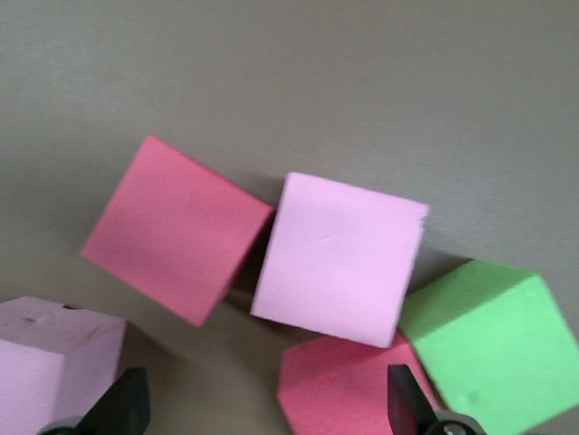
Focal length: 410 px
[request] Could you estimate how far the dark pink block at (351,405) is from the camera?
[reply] 0.167 metres
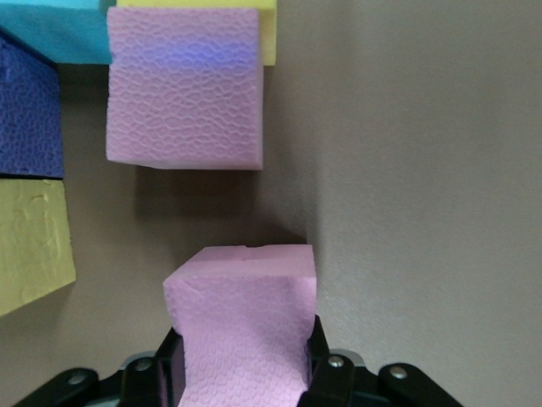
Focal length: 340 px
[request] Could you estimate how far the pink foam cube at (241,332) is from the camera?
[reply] 0.132 metres
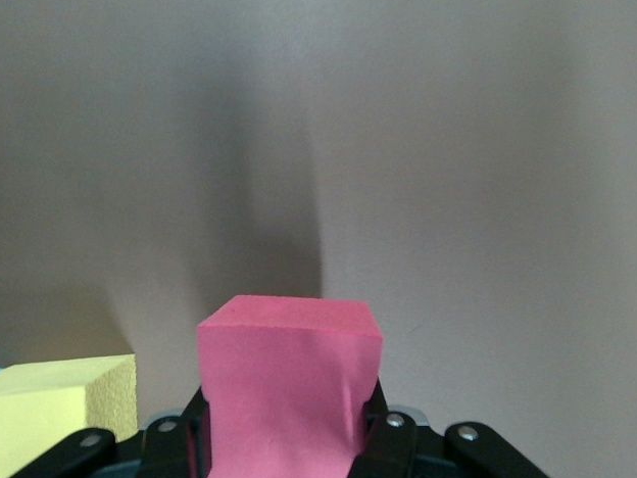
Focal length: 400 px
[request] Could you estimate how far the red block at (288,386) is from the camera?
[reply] 0.128 metres
